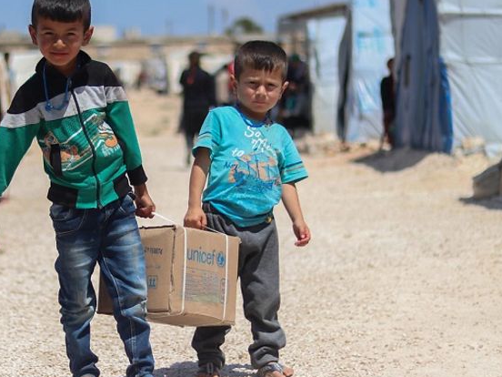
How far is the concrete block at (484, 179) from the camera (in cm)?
981.2
